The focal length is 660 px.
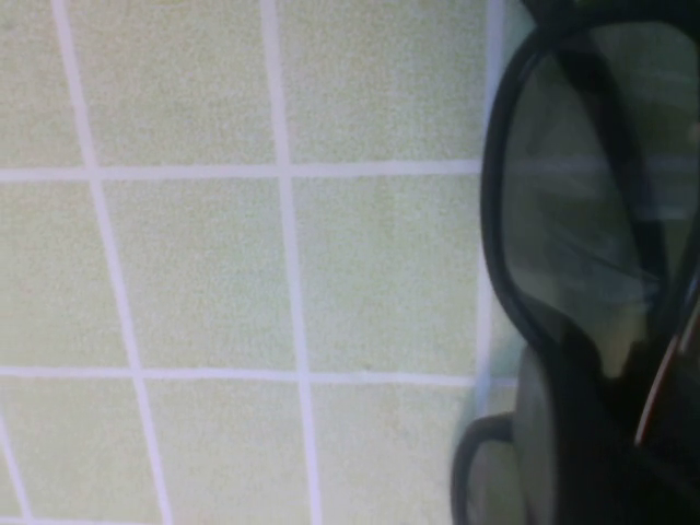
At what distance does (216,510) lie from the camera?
18.3 cm

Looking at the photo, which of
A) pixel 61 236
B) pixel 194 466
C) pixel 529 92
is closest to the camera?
pixel 529 92

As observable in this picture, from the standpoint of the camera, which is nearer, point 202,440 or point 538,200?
point 538,200

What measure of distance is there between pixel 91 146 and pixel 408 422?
9.8 centimetres

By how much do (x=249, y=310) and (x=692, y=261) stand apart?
0.097 metres

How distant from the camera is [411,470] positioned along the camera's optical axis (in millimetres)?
170

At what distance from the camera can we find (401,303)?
0.152m

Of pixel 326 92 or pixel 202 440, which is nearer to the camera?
pixel 326 92

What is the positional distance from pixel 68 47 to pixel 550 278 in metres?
0.112

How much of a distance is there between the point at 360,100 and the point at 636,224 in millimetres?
62

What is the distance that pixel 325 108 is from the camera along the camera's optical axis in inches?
5.40

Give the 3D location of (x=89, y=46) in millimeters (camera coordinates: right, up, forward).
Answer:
(-53, 47, 137)

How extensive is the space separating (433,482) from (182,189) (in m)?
0.096

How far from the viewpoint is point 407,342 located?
0.512ft

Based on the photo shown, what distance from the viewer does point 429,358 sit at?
0.157 m

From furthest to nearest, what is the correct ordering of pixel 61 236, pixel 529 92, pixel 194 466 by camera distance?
1. pixel 194 466
2. pixel 61 236
3. pixel 529 92

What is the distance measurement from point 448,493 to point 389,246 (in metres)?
0.069

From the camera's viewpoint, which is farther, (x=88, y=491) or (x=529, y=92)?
(x=88, y=491)

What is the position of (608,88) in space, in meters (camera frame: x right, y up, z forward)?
(0.050, 0.037, 0.130)

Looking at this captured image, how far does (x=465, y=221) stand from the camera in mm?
143

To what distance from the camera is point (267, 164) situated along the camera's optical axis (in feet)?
0.469

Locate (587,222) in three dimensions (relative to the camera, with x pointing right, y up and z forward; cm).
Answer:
(5.0, 1.1, 13.9)

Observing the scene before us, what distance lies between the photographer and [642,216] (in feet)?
0.451
